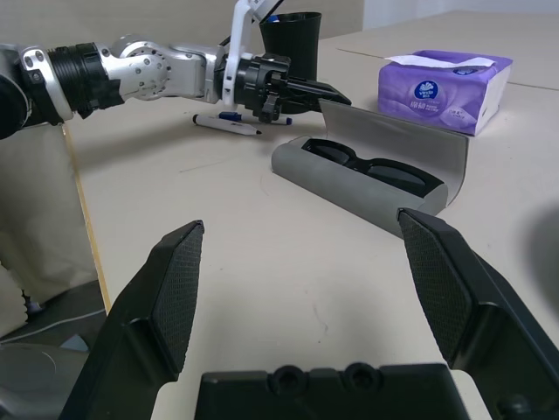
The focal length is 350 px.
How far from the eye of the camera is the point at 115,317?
0.080 metres

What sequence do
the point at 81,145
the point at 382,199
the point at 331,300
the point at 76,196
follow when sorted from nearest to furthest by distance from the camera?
1. the point at 331,300
2. the point at 382,199
3. the point at 81,145
4. the point at 76,196

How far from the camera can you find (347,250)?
250 mm

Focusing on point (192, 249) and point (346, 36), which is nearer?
point (192, 249)

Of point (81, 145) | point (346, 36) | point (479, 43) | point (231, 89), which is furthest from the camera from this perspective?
point (346, 36)

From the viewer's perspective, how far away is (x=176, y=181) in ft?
1.182

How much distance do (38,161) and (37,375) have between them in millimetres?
1000

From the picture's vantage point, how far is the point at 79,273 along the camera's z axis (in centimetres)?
126.7

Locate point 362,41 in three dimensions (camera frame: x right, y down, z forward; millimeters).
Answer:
(212, -404, 819)

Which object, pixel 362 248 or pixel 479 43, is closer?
pixel 362 248

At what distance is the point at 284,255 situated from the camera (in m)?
0.253

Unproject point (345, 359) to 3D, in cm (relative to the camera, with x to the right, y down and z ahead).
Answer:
(3.7, 7.8, 17.8)

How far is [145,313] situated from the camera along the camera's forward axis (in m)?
0.080

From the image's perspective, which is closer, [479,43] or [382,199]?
[382,199]

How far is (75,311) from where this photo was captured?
1.208 m

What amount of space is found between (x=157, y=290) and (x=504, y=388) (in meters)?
0.084

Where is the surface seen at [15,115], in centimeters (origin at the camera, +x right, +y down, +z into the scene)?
(-21.7, -7.9, 28.5)

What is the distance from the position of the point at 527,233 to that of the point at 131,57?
14.37 inches

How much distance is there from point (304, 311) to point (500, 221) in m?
0.170

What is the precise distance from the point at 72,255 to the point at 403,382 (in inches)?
54.99

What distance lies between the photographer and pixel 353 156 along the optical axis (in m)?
0.308

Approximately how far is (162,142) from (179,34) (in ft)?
2.921

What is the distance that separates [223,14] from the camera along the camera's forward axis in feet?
3.998
